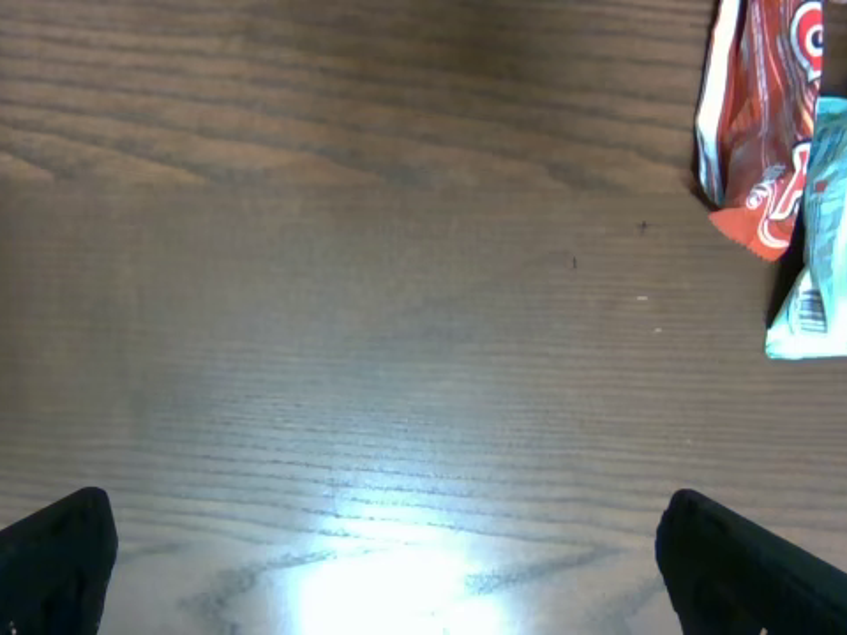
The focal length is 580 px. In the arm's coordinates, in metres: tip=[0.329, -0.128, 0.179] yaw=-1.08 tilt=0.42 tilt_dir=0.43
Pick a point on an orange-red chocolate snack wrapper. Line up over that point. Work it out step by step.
Orange-red chocolate snack wrapper: pixel (764, 46)
Spot straight below the gripper: (369, 374)
Offset right in the picture ~ 0.185 m
Offset up in the picture ~ 0.161 m
Picture right, in the arm's axes = (cos(yaw), sin(yaw)) = (cos(-1.08), sin(-1.08)) = (0.471, -0.882)
Picture up, in the arm's axes = (-sin(yaw), cos(yaw)) = (0.882, 0.471)
Move = offset right * picture right + offset up * picture up = 0.185 * (0.471, -0.882) + 0.161 * (0.882, 0.471) = (0.229, -0.087) m
New position = tip + move = (0.329, -0.128) + (0.229, -0.087) = (0.558, -0.215) m
Length of the move = sqrt(0.229**2 + (-0.087)**2) = 0.245 m
Lined up already (within 0.02 m)? 0.245 >= 0.02, so no
